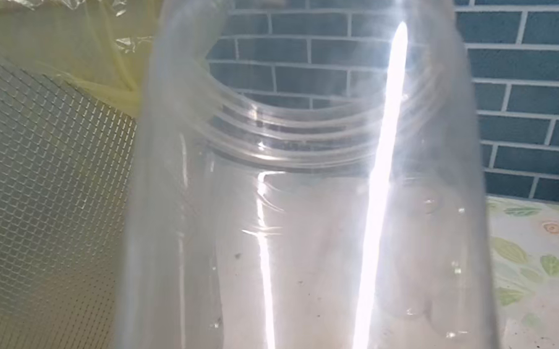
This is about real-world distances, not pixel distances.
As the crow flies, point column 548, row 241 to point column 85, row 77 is five hundred seven millimetres.
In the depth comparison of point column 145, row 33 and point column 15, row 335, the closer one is point column 145, row 33.
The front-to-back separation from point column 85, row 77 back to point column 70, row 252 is thirty-one millimetres.
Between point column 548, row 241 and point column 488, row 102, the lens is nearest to point column 548, row 241.
